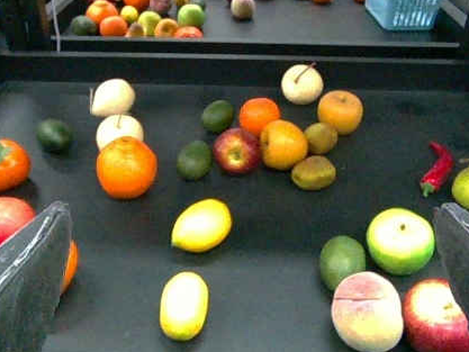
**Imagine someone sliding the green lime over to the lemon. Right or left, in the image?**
Left.

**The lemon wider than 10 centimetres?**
No.

